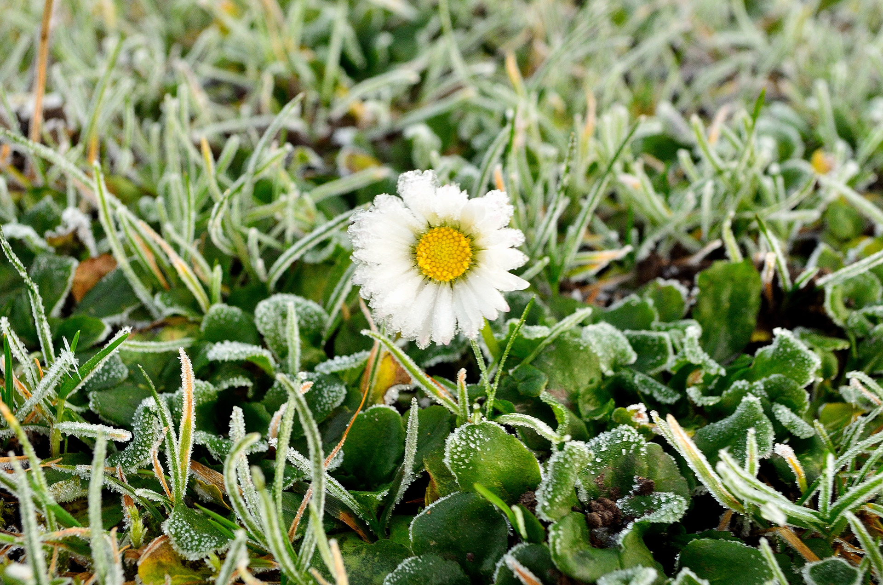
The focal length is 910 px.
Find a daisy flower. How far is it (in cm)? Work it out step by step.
Location: (435, 259)
Edges: (352, 243), (527, 283)
Size in the image = √((527 - 352)² + (283 - 243)²) = 180 px
True size ≈ 2.3 cm
Distance = focal length · true size / size in the image = 910 · 2.3 / 180 = 11.6 cm
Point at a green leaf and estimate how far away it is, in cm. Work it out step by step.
Location: (627, 467)
Edges: (586, 464), (677, 469)
Size in the image = √((677 - 586)² + (469 - 464)²) = 91 px
True size ≈ 1.2 cm
Distance = focal length · true size / size in the image = 910 · 1.2 / 91 = 12.0 cm
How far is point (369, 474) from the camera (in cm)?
13.2
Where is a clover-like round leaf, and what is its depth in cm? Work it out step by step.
Location: (491, 461)
Edges: (448, 439), (539, 484)
Size in the image = √((539 - 448)² + (484 - 439)²) = 102 px
True size ≈ 1.4 cm
Distance = focal length · true size / size in the image = 910 · 1.4 / 102 = 12.5 cm
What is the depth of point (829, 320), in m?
0.154
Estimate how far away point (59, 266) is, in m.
0.154
